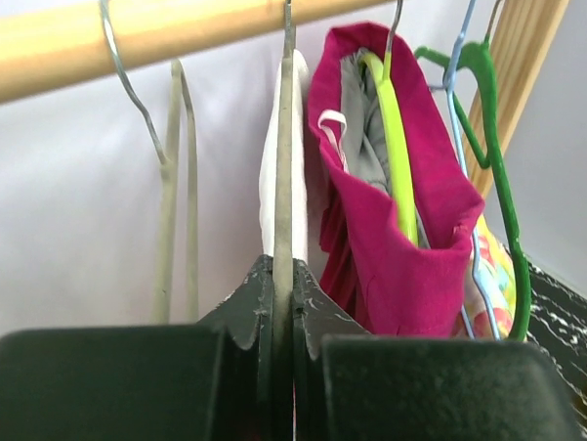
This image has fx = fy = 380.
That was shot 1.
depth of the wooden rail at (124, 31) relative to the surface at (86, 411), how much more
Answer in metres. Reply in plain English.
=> Relative to the surface at (86, 411), the wooden rail at (124, 31) is further back by 0.121 meters.
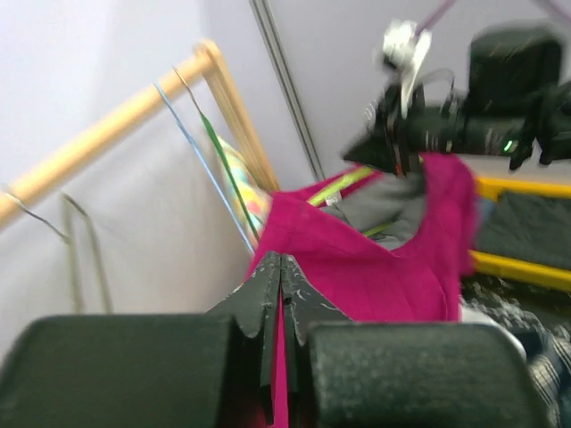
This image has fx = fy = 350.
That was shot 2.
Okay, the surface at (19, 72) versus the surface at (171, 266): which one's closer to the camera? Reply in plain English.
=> Between the surface at (19, 72) and the surface at (171, 266), the one more in the foreground is the surface at (19, 72).
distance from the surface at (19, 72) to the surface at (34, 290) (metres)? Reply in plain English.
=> The surface at (19, 72) and the surface at (34, 290) sit about 0.336 meters from each other.
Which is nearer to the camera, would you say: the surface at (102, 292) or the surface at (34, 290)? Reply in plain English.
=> Between the surface at (102, 292) and the surface at (34, 290), the lens is nearest to the surface at (34, 290).
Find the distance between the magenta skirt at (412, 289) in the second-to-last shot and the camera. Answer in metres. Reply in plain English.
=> From the lens, the magenta skirt at (412, 289) in the second-to-last shot is about 0.165 meters away.
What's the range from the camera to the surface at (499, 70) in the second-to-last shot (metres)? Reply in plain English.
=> Measured from the camera, the surface at (499, 70) in the second-to-last shot is 0.365 meters away.
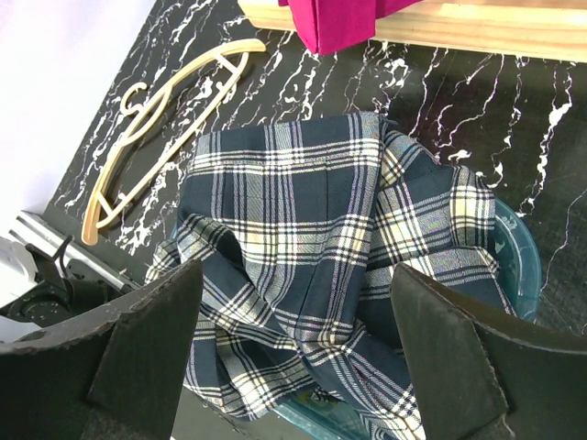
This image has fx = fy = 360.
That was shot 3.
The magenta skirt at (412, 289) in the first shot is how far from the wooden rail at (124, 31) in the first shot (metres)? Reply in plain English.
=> In the real scene, the wooden rail at (124, 31) in the first shot and the magenta skirt at (412, 289) in the first shot are separated by 0.160 meters, point to point.
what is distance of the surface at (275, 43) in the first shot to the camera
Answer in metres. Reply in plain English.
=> The image puts the surface at (275, 43) in the first shot at a depth of 0.391 meters.
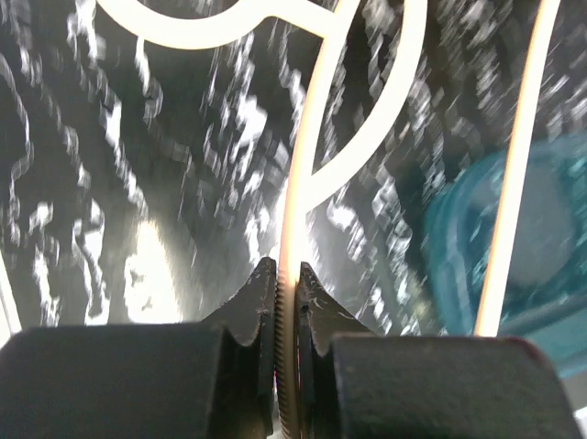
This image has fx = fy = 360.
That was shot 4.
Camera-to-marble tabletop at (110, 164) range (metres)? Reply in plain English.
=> As far as I can tell, the marble tabletop at (110, 164) is 0.325 meters from the camera.
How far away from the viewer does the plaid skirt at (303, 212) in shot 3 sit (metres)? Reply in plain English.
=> Measured from the camera, the plaid skirt at (303, 212) in shot 3 is 0.319 meters away.
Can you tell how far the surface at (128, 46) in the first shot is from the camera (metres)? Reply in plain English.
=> The distance from the camera to the surface at (128, 46) in the first shot is 0.152 meters.
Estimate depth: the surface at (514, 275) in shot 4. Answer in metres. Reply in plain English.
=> The distance from the camera to the surface at (514, 275) in shot 4 is 0.461 meters.
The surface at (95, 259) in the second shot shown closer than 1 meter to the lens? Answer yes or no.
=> Yes
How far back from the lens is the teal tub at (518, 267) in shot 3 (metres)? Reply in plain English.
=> The teal tub at (518, 267) in shot 3 sits 0.278 meters from the camera.
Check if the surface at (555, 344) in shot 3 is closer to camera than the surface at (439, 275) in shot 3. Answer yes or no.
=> Yes
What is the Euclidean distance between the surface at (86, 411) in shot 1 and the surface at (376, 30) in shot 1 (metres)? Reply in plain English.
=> Between the surface at (86, 411) in shot 1 and the surface at (376, 30) in shot 1, the distance is 0.413 meters.
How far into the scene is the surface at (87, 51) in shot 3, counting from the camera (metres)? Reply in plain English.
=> The distance between the camera and the surface at (87, 51) in shot 3 comes out to 0.666 meters.
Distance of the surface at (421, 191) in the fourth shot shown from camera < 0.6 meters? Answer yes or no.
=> Yes
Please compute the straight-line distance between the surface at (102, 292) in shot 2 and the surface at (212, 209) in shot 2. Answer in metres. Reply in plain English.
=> A straight line from the surface at (102, 292) in shot 2 to the surface at (212, 209) in shot 2 would be 0.299 meters long.
